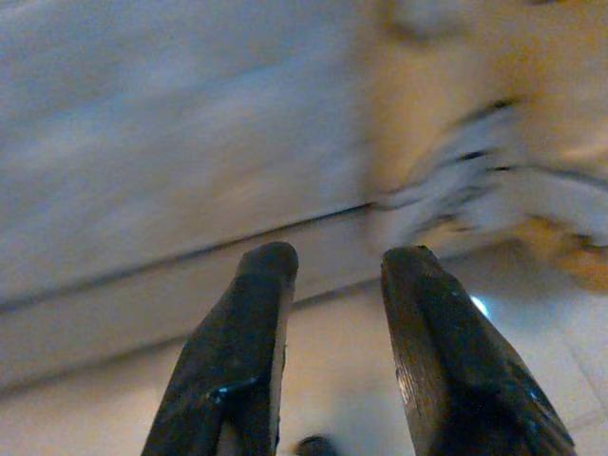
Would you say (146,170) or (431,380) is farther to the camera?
(146,170)

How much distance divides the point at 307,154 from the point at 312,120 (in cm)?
2.7

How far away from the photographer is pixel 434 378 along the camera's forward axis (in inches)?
2.50

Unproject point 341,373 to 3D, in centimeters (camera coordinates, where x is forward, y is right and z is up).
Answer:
(52.5, 4.2, -19.6)

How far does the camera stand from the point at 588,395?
521 millimetres

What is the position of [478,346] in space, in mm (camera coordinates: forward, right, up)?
(63, 27, -19)

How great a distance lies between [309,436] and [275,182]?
0.401 m

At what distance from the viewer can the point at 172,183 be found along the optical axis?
19.5 cm

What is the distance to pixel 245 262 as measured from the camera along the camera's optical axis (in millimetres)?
89

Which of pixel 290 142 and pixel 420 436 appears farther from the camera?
pixel 290 142

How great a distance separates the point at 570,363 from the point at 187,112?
604mm

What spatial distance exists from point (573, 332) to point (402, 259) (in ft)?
1.953

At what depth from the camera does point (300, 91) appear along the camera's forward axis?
0.169m

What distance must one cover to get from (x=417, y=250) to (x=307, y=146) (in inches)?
4.91

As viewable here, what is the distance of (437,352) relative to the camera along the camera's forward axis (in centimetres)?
6.3

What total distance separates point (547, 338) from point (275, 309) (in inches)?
23.63

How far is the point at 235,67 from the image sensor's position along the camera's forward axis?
5.78 inches

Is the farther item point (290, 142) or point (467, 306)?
point (290, 142)

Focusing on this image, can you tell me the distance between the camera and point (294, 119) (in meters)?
0.183

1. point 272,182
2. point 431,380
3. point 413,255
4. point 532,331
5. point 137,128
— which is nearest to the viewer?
point 431,380

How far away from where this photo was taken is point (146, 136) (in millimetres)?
161

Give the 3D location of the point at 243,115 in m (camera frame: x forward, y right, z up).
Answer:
(0.170, -0.029, 0.050)

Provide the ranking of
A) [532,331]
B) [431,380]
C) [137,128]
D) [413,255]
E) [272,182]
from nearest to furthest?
[431,380]
[413,255]
[137,128]
[272,182]
[532,331]
